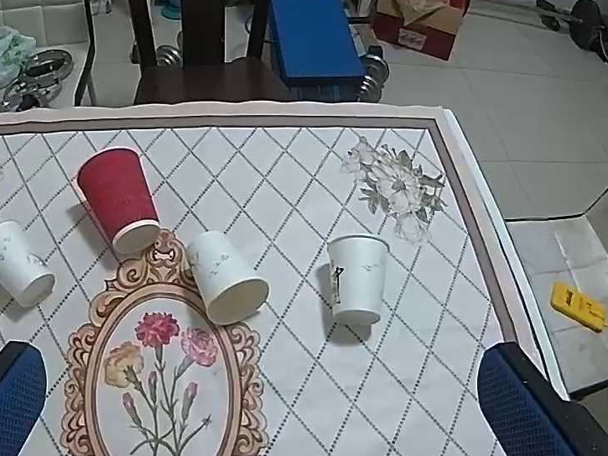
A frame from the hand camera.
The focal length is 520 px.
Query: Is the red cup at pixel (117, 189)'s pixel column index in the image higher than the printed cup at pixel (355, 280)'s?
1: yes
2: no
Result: 2
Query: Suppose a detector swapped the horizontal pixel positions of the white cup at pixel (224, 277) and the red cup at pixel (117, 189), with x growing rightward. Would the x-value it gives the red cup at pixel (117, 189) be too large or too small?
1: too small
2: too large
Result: 2
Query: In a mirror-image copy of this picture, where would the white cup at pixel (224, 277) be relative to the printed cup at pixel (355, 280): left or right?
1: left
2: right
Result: 2
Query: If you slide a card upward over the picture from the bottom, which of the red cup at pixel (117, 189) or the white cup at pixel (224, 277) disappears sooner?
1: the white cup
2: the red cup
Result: 1
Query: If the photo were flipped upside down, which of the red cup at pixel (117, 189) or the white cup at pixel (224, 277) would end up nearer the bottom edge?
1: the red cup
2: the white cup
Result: 1
